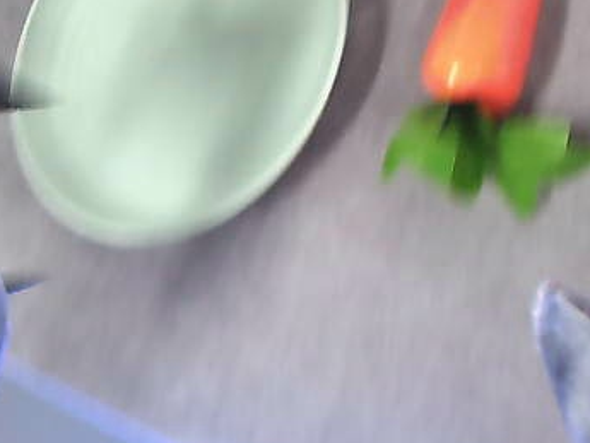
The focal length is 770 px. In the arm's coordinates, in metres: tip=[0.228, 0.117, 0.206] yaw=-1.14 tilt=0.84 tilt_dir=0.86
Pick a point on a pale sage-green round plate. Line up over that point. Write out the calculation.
Pale sage-green round plate: pixel (182, 45)
Where the gripper would land: (487, 393)
Error right in the image ≈ -0.147 m
Error up in the image ≈ 0.186 m
Image right, in the arm's axes = (cos(yaw), sin(yaw)) = (cos(-1.14), sin(-1.14)) = (0.418, -0.909)
Image up, in the arm's axes = (-sin(yaw), cos(yaw)) = (0.909, 0.418)
Move = error right × image right + error up × image up = -0.147 × (0.418, -0.909) + 0.186 × (0.909, 0.418) = (0.108, 0.211) m
Goal = tip + move = (0.228, 0.117) + (0.108, 0.211) = (0.336, 0.328) m
Distance to move = √(0.108² + 0.211²) = 0.237 m
Lined up before moving (within 0.02 m)? 0.237 ≥ 0.02, so no
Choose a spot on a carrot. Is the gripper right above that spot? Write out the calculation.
Carrot: pixel (481, 41)
Where the gripper would land: (487, 393)
Error right in the image ≈ 0.017 m
Error up in the image ≈ 0.129 m
Image right, in the arm's axes = (cos(yaw), sin(yaw)) = (cos(-1.14), sin(-1.14)) = (0.418, -0.909)
Image up, in the arm's axes = (-sin(yaw), cos(yaw)) = (0.909, 0.418)
Move = error right × image right + error up × image up = 0.017 × (0.418, -0.909) + 0.129 × (0.909, 0.418) = (0.124, 0.038) m
Goal = tip + move = (0.228, 0.117) + (0.124, 0.038) = (0.352, 0.155) m
Distance to move = √(0.124² + 0.038²) = 0.130 m
Lined up (within 0.02 m)? 0.130 ≥ 0.02, so no
